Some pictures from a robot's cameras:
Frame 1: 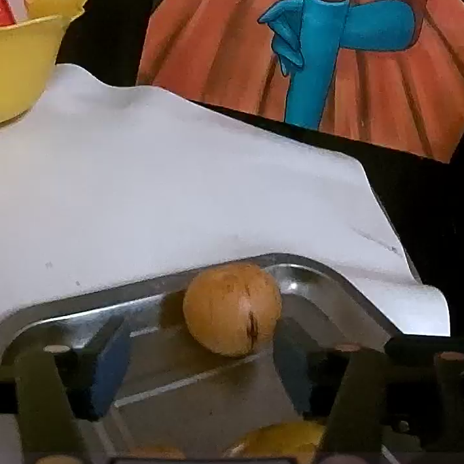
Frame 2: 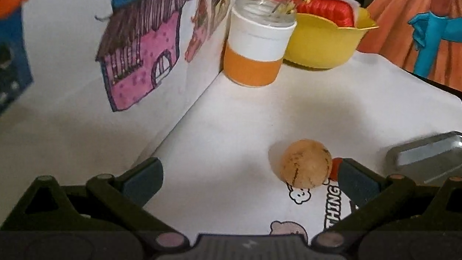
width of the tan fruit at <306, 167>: 4.7 cm
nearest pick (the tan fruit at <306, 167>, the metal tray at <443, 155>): the tan fruit
